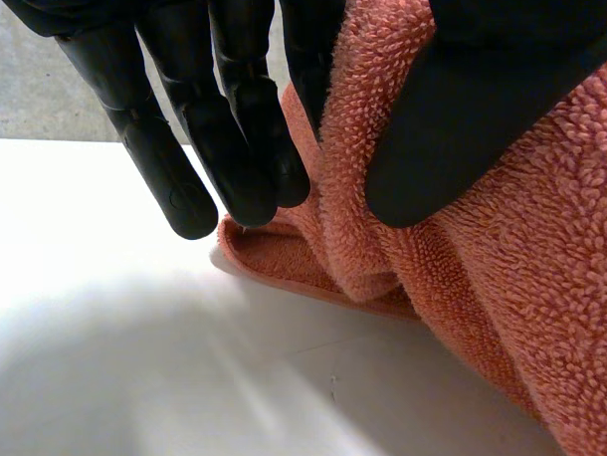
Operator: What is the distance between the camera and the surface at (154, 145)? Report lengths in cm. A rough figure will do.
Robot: The depth is 12 centimeters.
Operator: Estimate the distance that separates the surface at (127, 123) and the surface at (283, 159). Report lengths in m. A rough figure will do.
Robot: About 0.05 meters apart.
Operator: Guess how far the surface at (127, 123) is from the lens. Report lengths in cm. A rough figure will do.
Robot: The depth is 12 centimeters.
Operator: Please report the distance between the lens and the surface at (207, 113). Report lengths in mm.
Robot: It's about 126 millimeters away.
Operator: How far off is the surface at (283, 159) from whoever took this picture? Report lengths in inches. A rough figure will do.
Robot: Close to 5 inches.
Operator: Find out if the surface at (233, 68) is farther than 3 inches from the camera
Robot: yep
